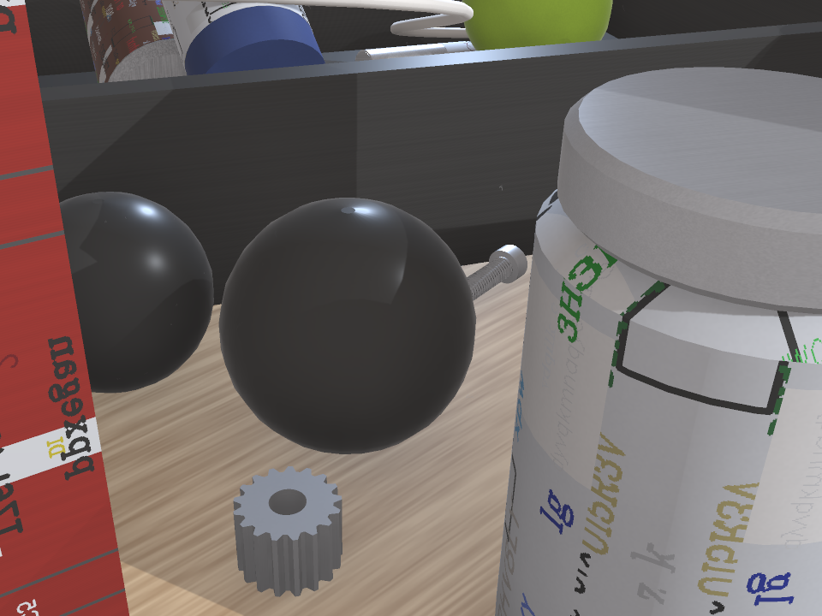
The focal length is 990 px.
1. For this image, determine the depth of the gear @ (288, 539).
8.5 inches
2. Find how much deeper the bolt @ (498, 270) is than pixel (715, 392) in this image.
7.8 inches
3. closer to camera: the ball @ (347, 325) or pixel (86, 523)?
Pixel (86, 523)
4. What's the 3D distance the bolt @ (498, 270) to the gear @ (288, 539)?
5.9 inches
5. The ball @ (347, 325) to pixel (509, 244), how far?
5.8 inches
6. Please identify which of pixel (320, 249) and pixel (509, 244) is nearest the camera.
Pixel (320, 249)
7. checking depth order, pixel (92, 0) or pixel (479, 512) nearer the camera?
Pixel (479, 512)
